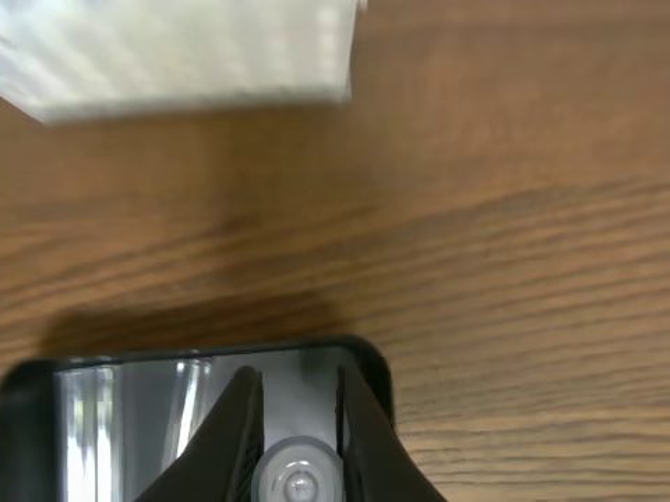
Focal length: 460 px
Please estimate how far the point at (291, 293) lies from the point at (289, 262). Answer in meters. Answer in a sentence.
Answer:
From the point at (291, 293) to the point at (289, 262) it is 0.017 metres.
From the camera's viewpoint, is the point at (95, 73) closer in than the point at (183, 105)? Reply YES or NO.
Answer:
YES
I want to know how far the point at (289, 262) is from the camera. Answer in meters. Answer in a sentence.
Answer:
The point at (289, 262) has a depth from the camera of 0.253 metres.
